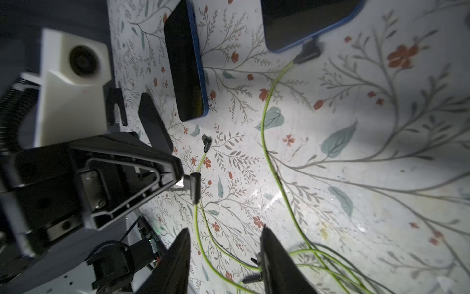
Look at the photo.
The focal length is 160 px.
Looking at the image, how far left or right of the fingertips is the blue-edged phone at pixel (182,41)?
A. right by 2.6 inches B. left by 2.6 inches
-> B. left by 2.6 inches
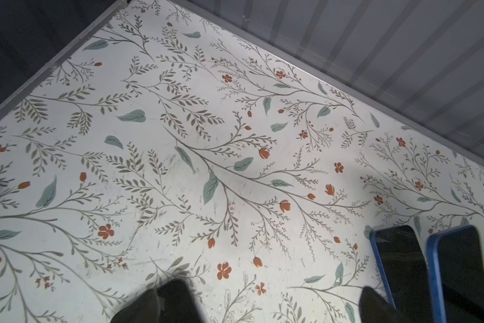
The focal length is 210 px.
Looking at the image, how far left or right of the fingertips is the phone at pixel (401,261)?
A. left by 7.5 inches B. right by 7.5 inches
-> B. right by 7.5 inches
